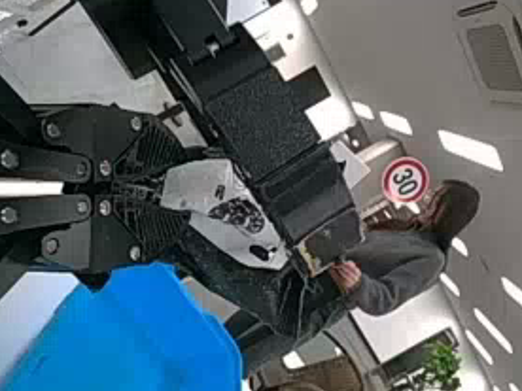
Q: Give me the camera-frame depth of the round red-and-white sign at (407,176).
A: 3972 millimetres from the camera.
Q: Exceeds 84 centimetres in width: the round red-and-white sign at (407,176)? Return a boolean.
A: False
